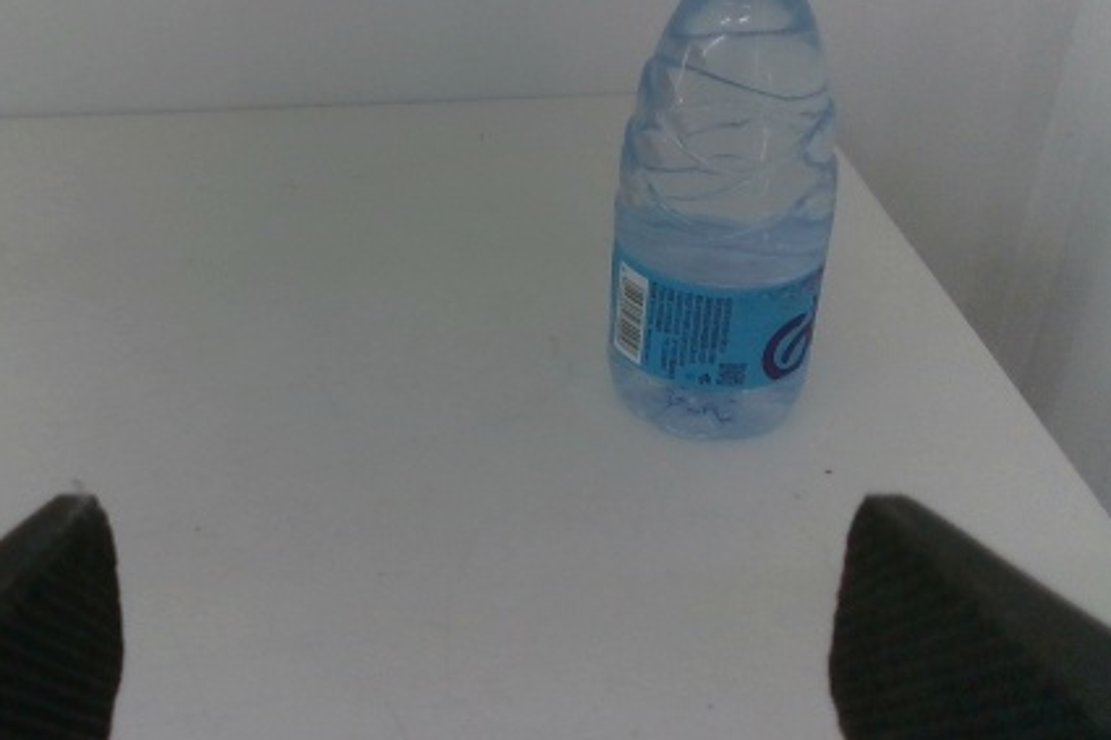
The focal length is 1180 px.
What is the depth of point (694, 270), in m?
0.35
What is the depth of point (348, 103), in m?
0.63
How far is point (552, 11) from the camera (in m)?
0.61
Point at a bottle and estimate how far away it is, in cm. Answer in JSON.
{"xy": [725, 160], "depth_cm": 34.0}
